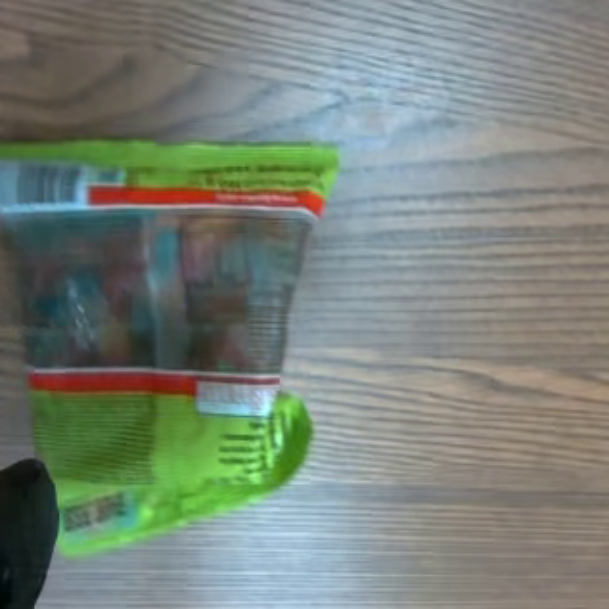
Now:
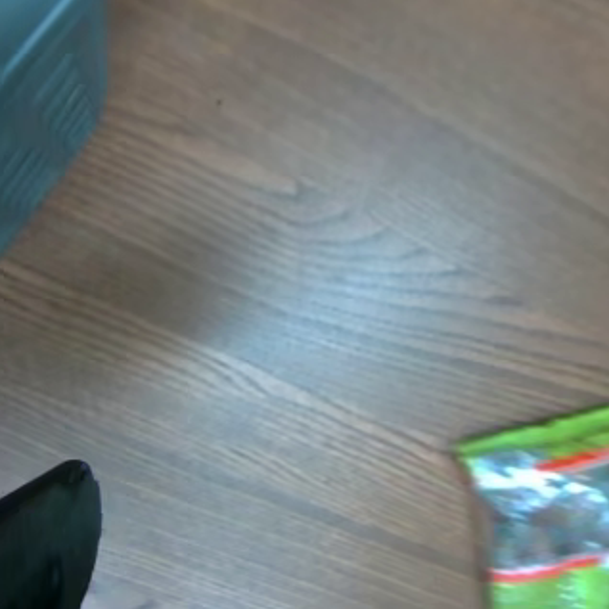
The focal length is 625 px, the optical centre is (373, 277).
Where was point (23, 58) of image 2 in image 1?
out of view
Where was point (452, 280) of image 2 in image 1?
[337, 116]
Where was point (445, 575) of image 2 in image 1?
[439, 511]
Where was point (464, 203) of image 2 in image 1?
out of view
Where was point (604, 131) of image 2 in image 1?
out of view
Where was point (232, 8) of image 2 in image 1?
out of view
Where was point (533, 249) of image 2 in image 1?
[455, 30]
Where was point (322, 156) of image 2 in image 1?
out of view
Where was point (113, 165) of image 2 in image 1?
out of view
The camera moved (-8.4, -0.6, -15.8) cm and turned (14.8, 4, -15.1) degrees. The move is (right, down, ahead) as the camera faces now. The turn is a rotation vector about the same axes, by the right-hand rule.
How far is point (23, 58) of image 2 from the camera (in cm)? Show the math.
Same point in image 1: out of view, so can't triangulate
Depth by eye ≈ 14.9 cm
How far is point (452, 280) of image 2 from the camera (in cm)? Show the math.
Same point in image 1: (337, 116)
Lens distortion: small
Without the rotation = (337, 116) rotated by (-14.8, -4, 15.1) degrees = (316, 269)
Shift in x = 316 - 452 = -136 px
Pixels from centre = 316 - 373 = -57 px
Depth = (focal length * move right - pixels from centre * move ahead) / shift = (625 * (-8.4) - (-57) * (-15.8)) / (-136) = (-5250 - 900.6) / (-136) = -6150.6 / (-136) = 45.2 cm
